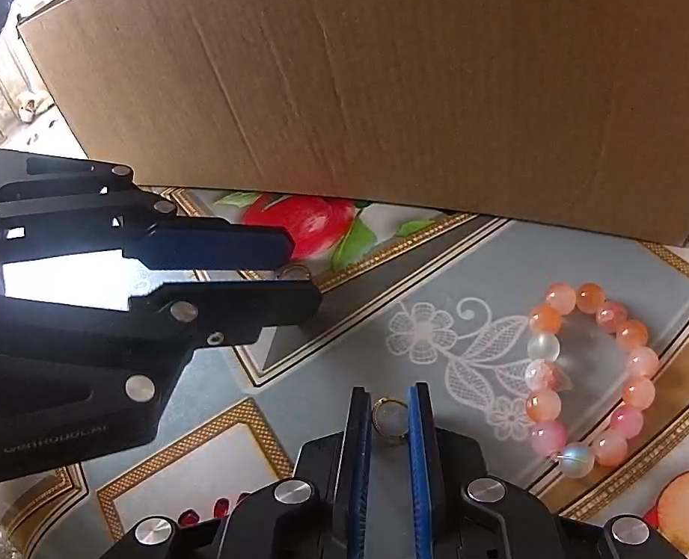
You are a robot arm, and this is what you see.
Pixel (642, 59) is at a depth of ninety millimetres.
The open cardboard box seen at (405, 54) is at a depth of one hundred nineteen millimetres.
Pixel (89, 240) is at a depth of one hundred thirty-one millimetres.
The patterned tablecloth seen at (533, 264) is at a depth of one hundred forty-five millimetres.
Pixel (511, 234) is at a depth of one hundred fifty-five millimetres.
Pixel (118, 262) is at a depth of one hundred ninety-seven millimetres.
